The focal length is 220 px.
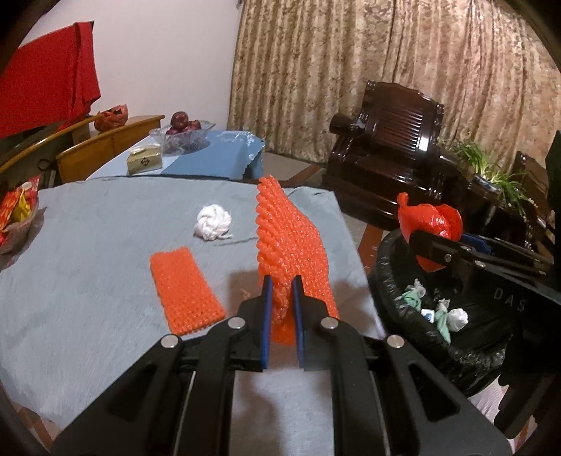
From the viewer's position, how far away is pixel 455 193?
4.048ft

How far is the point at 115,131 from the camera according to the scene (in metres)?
0.919

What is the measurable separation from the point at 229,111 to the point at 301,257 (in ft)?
8.881

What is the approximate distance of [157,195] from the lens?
44.1 centimetres

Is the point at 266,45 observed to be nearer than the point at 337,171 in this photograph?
No

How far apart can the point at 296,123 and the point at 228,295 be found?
218.8cm

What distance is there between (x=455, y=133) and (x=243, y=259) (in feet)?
6.598

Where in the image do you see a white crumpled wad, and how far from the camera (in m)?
(212, 223), 0.336 m

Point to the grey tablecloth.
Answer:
(88, 246)

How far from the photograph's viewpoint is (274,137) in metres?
2.246

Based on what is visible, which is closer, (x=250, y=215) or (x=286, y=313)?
(x=286, y=313)

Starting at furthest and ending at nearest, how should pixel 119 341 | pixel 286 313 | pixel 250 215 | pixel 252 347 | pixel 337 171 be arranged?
pixel 337 171 > pixel 250 215 > pixel 119 341 > pixel 286 313 > pixel 252 347

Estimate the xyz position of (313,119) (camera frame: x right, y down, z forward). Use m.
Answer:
(0.312, -1.131, 1.987)

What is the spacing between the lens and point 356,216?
1388 mm

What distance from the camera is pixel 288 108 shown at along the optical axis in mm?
2010

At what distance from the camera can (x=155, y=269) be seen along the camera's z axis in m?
0.260

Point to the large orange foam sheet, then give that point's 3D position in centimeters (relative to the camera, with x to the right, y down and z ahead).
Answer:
[291,242], at (0.6, 0.8, 14.6)

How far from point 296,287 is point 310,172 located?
1945mm

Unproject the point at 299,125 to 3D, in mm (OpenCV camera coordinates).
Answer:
(174, -1106, 2072)

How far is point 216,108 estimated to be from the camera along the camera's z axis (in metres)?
2.115
